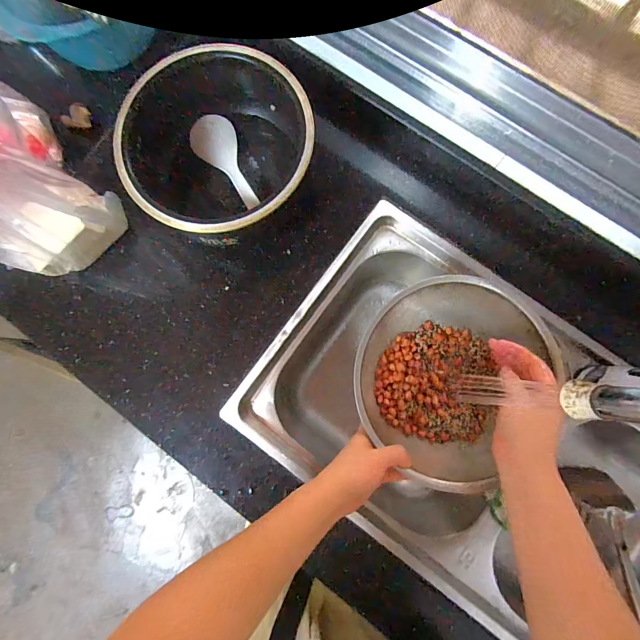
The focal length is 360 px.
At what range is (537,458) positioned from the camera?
1.123ft

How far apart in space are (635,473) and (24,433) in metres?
1.795

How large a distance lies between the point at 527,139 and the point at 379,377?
331 millimetres

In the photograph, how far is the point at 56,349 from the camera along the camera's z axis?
1.737 feet

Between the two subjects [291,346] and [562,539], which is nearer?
[562,539]

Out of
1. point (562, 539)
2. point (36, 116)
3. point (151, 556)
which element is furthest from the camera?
point (151, 556)

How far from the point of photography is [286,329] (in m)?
0.511

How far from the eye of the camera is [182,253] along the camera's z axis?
531mm

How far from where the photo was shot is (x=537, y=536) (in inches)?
12.75

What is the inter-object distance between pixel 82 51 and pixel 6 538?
4.966 feet

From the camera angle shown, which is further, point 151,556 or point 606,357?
point 151,556

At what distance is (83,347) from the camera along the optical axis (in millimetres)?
527

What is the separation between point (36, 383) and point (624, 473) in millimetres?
1784

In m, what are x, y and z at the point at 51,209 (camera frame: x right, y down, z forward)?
(-0.316, -0.130, 0.418)

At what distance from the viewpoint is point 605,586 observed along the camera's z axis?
0.958ft

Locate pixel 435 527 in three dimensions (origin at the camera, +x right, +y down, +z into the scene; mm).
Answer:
(158, 285, 487)

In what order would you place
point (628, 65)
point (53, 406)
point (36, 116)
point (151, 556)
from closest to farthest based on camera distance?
point (628, 65)
point (36, 116)
point (151, 556)
point (53, 406)

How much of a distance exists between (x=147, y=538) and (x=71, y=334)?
1.008 m

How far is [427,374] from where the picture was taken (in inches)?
18.15

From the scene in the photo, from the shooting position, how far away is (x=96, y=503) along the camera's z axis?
119.3 cm

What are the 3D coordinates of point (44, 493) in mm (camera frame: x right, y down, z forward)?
(-993, 625, 1281)

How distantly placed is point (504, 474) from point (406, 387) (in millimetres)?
137

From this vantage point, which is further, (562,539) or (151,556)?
(151,556)
